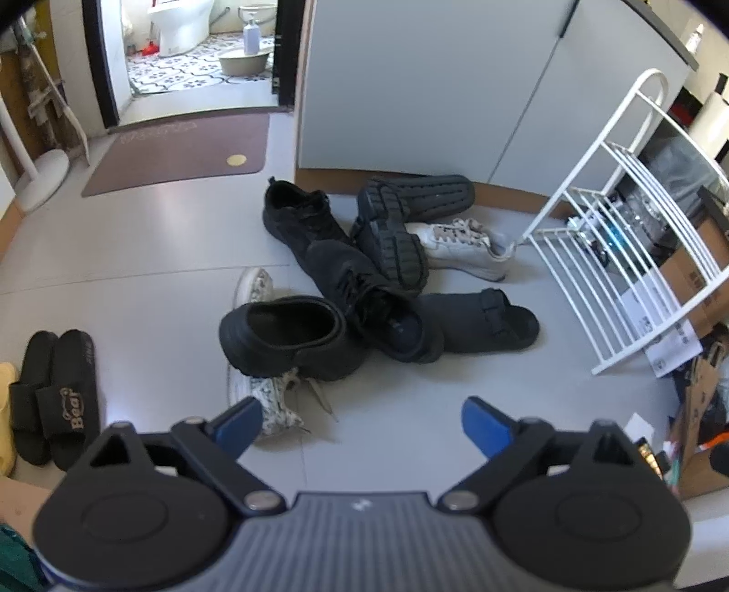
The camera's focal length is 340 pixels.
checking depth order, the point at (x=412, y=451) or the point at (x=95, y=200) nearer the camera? The point at (x=412, y=451).
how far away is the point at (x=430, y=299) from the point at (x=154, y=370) 52.6cm.
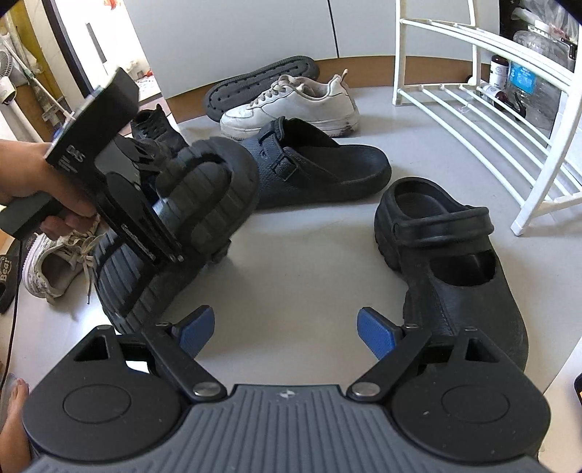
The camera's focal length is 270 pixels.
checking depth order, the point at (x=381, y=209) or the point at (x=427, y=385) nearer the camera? The point at (x=427, y=385).
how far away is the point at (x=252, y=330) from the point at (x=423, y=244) 19.2cm.
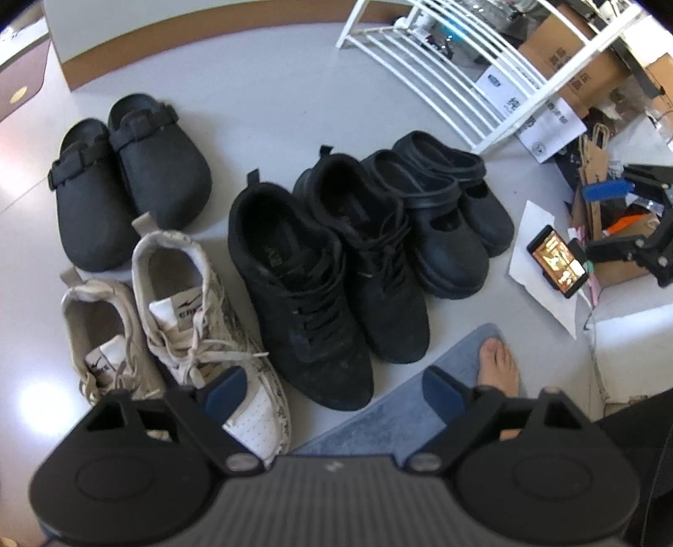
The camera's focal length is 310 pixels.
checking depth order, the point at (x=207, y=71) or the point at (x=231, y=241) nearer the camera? The point at (x=231, y=241).
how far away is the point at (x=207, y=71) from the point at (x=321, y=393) 61.3cm.
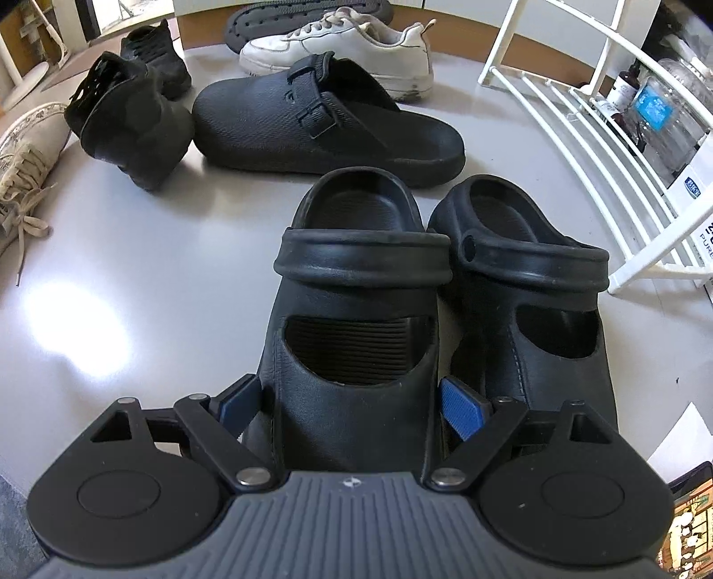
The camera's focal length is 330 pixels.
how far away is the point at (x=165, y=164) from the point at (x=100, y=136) 7.4cm.
